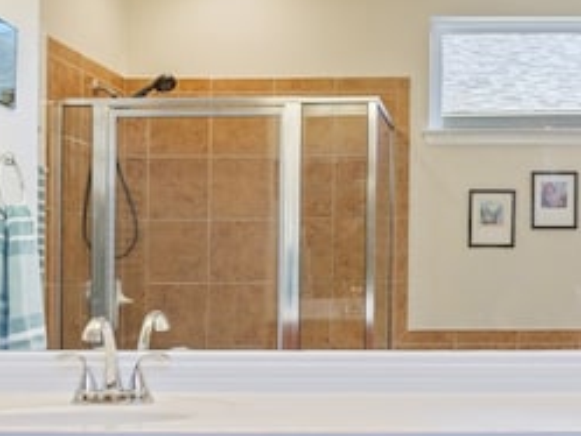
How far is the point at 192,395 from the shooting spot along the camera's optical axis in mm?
2292

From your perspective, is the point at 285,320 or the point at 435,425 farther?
the point at 285,320

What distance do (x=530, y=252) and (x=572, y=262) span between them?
0.10 m

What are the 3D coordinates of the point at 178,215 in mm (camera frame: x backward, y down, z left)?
(-2339, -3, 248)

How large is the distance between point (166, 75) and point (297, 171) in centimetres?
37

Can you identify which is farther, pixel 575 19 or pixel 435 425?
pixel 575 19

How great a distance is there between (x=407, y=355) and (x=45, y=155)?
3.13 ft

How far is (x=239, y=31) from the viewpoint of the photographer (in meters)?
2.36

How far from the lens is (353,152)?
231 centimetres

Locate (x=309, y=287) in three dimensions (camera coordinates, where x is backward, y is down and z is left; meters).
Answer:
(-2.29, 0.16, -0.04)

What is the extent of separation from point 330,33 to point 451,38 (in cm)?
28

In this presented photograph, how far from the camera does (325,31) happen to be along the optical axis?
2338mm

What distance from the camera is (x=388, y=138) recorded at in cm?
231

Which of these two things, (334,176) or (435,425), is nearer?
(435,425)

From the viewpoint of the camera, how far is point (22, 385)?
93.3 inches

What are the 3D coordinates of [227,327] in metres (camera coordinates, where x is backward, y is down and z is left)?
(-2.32, 0.25, 0.14)

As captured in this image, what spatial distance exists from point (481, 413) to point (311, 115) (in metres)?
0.83

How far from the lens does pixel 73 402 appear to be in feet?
7.34

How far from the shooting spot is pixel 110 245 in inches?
94.0

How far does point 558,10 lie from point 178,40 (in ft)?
2.86

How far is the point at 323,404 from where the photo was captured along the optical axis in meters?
2.08
